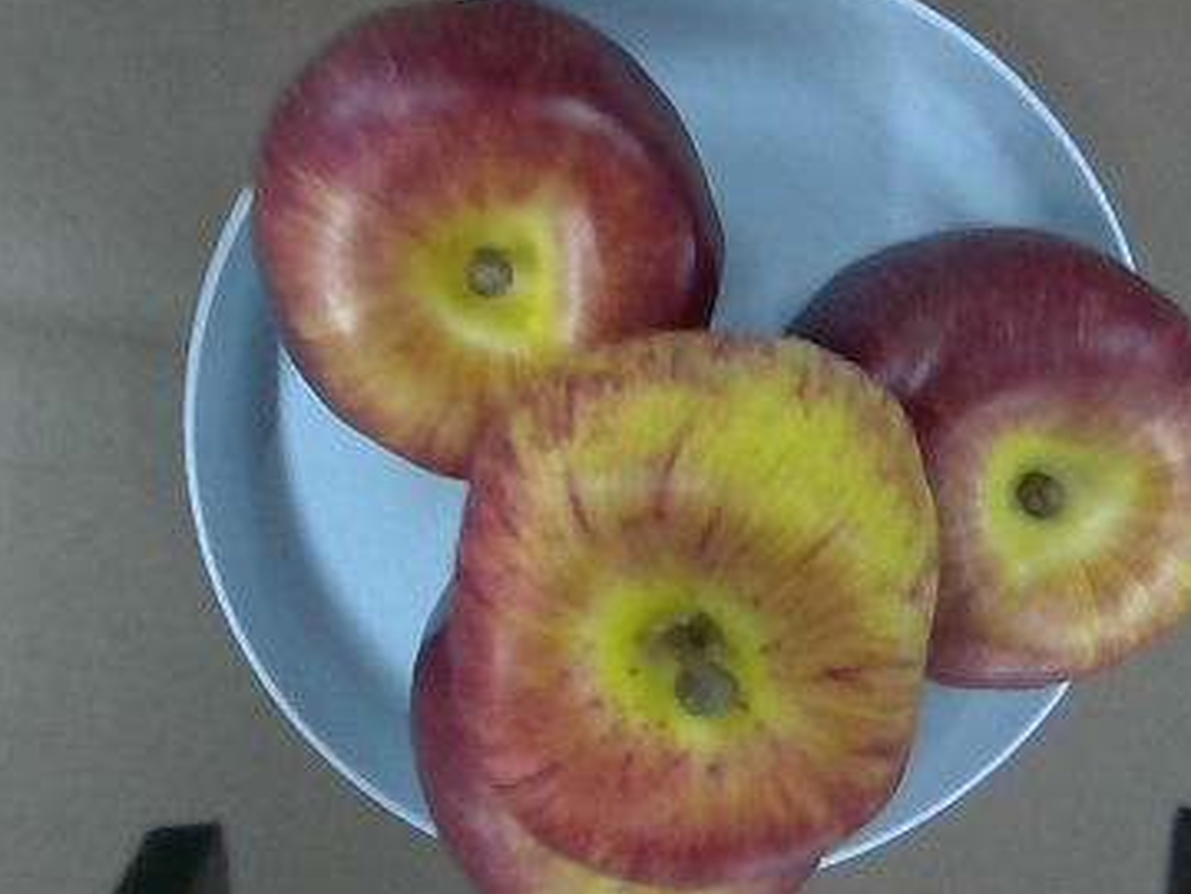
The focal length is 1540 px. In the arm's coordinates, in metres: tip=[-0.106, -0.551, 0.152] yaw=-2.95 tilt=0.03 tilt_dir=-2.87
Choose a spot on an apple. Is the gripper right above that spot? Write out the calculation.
Apple: at (484, 203)
Going straight down, the gripper lands at: (671, 762)
Gap right in the image ~ -0.021 m
Gap up in the image ~ 0.064 m
Image right, in the arm's axes = (cos(yaw), sin(yaw)) = (cos(-2.95), sin(-2.95)) = (-0.982, -0.190)
Image up, in the arm's axes = (-sin(yaw), cos(yaw)) = (0.190, -0.982)
Move = gap right * image right + gap up * image up = -0.021 * (-0.982, -0.190) + 0.064 * (0.190, -0.982) = (0.033, -0.059) m
Goal = tip + move = (-0.106, -0.551) + (0.033, -0.059) = (-0.073, -0.610) m
Distance to move = sqrt(0.033**2 + (-0.059)**2) = 0.068 m
Lined up (within 0.02 m)? 0.068 >= 0.02, so no
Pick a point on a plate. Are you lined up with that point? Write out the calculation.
Plate: at (851, 120)
Going straight down, the gripper lands at: (671, 762)
Gap right in the image ~ 0.046 m
Gap up in the image ~ 0.075 m
Image right, in the arm's axes = (cos(yaw), sin(yaw)) = (cos(-2.95), sin(-2.95)) = (-0.982, -0.190)
Image up, in the arm's axes = (-sin(yaw), cos(yaw)) = (0.190, -0.982)
Move = gap right * image right + gap up * image up = 0.046 * (-0.982, -0.190) + 0.075 * (0.190, -0.982) = (-0.031, -0.082) m
Goal = tip + move = (-0.106, -0.551) + (-0.031, -0.082) = (-0.137, -0.633) m
Distance to move = sqrt((-0.031)**2 + (-0.082)**2) = 0.088 m
Lined up (within 0.02 m)? 0.088 >= 0.02, so no
